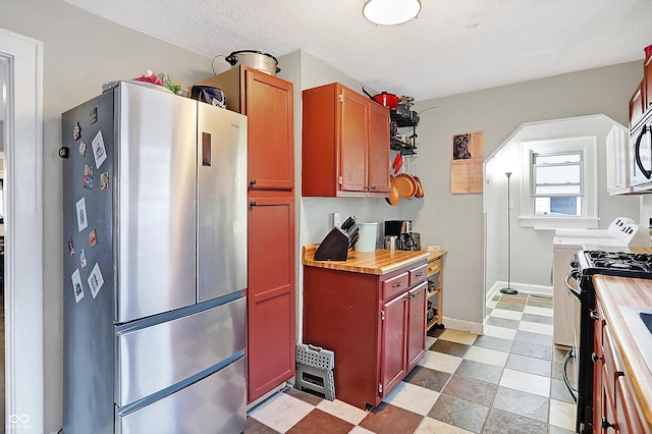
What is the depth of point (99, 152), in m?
1.55
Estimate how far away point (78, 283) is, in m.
1.71
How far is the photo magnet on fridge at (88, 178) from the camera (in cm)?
162.2
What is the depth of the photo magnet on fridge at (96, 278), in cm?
156.4
